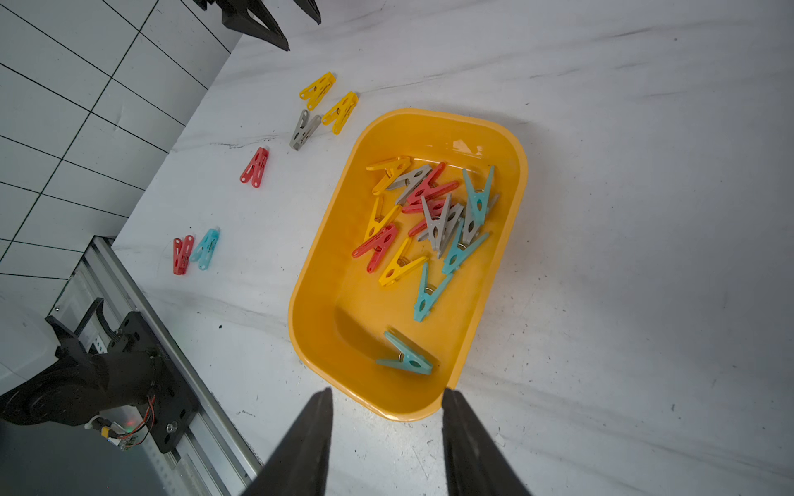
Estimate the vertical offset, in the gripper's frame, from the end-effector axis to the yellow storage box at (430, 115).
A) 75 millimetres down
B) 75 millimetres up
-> B
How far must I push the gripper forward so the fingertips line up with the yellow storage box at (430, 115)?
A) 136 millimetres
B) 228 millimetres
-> B
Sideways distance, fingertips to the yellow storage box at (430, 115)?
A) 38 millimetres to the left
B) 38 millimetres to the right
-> B
